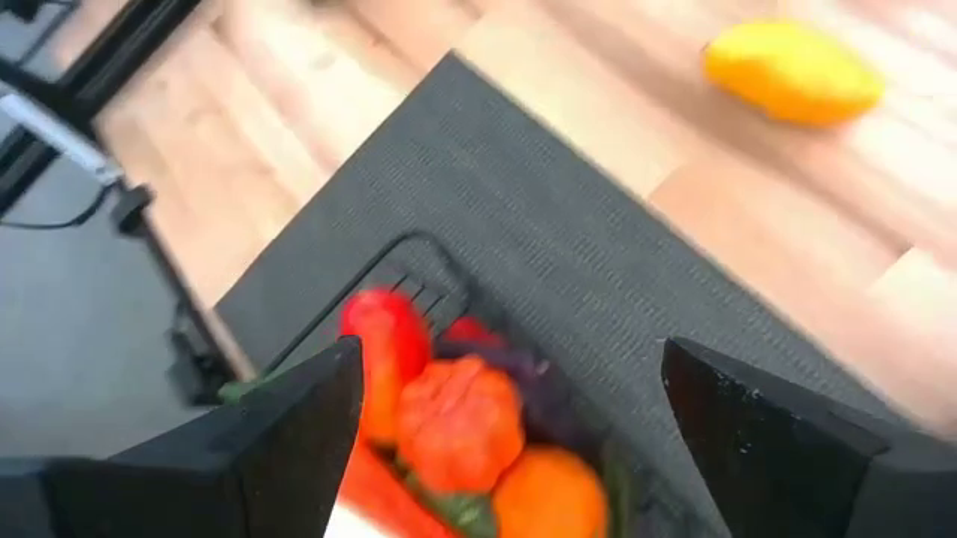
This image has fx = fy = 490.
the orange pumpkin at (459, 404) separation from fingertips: 16.8 cm.
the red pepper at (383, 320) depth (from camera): 29.8 cm.
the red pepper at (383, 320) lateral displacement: Left 6.7 cm.
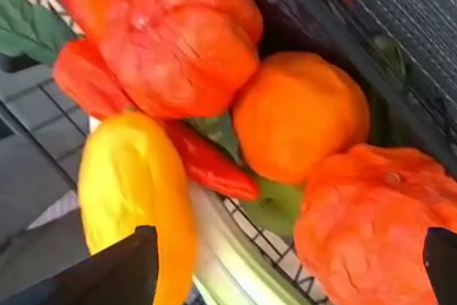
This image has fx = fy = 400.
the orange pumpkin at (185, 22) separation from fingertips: 11.8 cm.
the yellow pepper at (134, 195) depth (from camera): 18.5 cm.
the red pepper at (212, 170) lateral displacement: Left 3.7 cm.
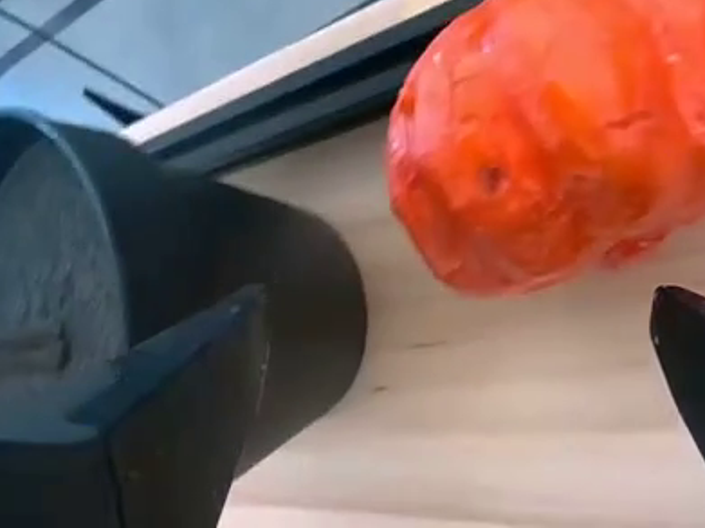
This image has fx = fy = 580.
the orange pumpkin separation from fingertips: 3.8 cm.
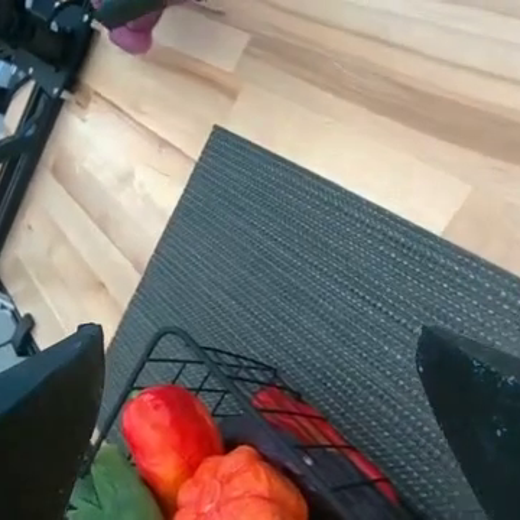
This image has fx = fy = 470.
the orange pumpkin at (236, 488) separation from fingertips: 18.8 cm.
